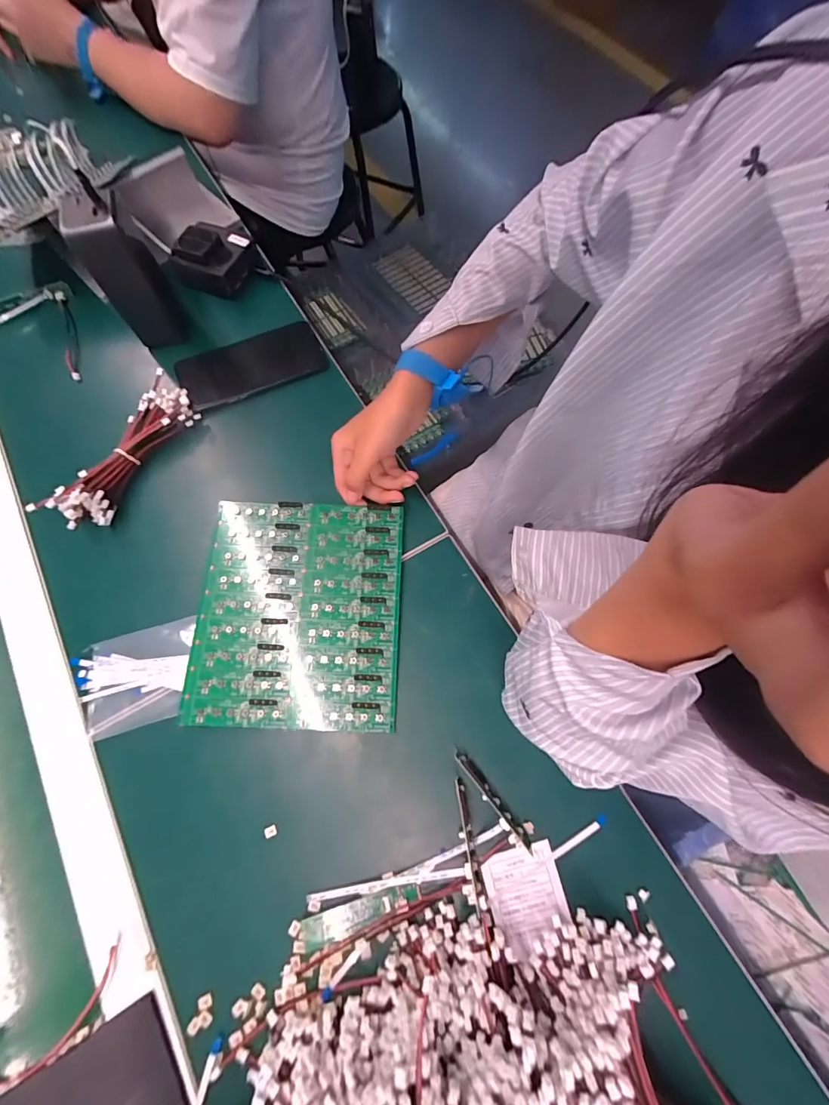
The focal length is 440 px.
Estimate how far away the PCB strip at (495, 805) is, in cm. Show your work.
Endpoints: (456, 751), (531, 846)
True size ≈ 9.2 cm
Apparent size = √((531 − 456)² + (846 − 751)²) = 121 px
Depth = focal length × true size / apparent size = 440 × 9.2 / 121 = 33.5 cm
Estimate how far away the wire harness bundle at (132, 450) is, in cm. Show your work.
Endpoints: (165, 372), (27, 513)
True size ≈ 19.4 cm
Apparent size = √((165 − 27)² + (513 − 372)²) = 197 px
Depth = focal length × true size / apparent size = 440 × 19.4 / 197 = 43.3 cm
